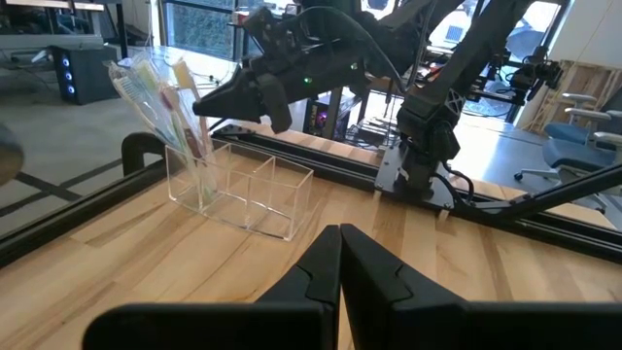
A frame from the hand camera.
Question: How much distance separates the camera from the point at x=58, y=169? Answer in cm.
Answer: Estimated at 191 centimetres.

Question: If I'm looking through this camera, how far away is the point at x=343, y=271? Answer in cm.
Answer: Around 9 centimetres.

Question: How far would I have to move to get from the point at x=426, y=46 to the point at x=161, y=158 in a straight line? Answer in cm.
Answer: My estimate is 42 centimetres.

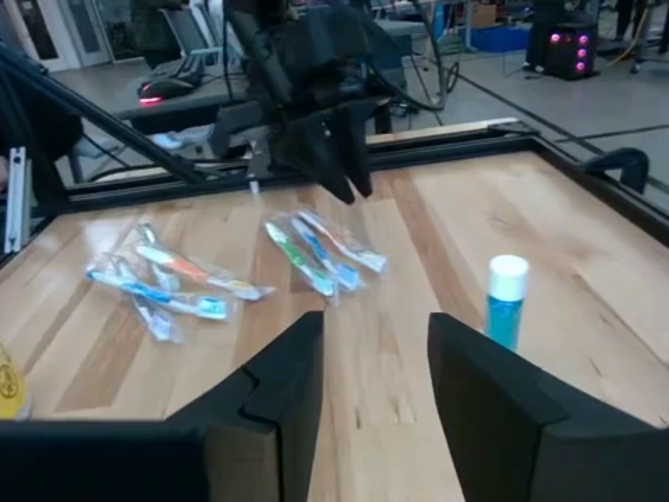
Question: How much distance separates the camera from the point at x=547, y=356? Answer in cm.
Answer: Estimated at 33 centimetres.

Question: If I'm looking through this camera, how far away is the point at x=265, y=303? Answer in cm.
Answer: Around 43 centimetres.

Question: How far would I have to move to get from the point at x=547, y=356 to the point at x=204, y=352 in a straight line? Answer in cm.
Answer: My estimate is 27 centimetres.

